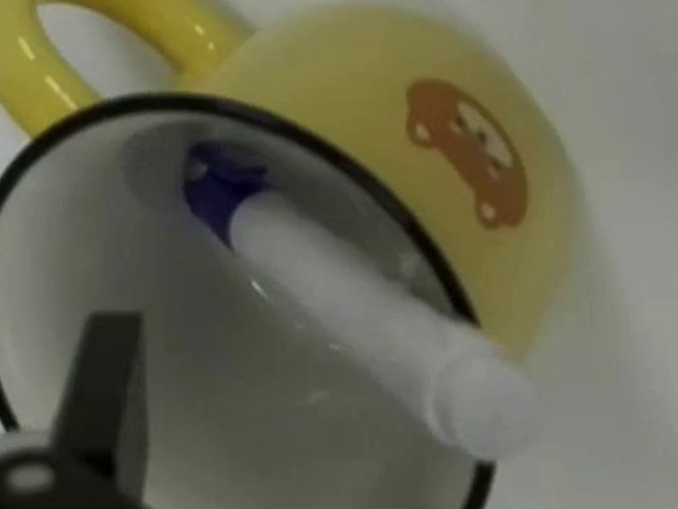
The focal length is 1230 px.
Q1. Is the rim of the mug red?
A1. No, the mug's rim is black.

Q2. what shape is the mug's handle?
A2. It's a curved loop.

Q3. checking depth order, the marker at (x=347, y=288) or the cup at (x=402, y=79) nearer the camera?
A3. The marker.

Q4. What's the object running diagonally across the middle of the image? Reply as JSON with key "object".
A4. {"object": "marker"}

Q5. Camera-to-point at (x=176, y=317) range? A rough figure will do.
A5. Around 26 cm.

